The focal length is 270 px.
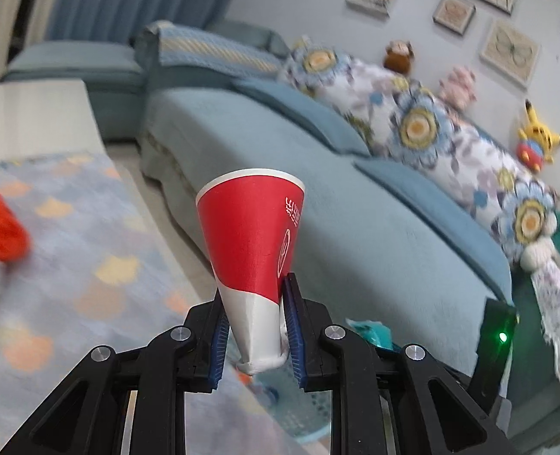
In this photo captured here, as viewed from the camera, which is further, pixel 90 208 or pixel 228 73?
pixel 228 73

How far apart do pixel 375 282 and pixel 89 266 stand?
452mm

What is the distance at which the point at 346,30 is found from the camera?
1207 mm

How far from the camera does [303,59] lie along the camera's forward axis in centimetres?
109.6

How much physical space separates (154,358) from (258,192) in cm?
7.1

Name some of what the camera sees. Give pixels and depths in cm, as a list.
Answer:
- red paper cup [255, 235]: 9.9 cm

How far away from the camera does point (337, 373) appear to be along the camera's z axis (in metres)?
0.07

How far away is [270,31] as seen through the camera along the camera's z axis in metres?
1.44

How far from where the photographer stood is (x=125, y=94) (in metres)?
0.95

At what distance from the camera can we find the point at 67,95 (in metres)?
0.54

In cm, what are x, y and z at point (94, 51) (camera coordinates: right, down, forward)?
(-101.5, -98.0, 95.3)

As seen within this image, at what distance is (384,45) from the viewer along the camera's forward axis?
3.626ft

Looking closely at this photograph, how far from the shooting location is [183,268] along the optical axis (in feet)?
2.61

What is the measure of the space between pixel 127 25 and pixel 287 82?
1.49m

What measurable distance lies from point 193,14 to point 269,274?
249.2 cm

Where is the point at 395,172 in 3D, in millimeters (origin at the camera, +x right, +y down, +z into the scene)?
(377, -174, 789)

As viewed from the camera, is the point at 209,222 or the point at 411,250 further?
the point at 411,250
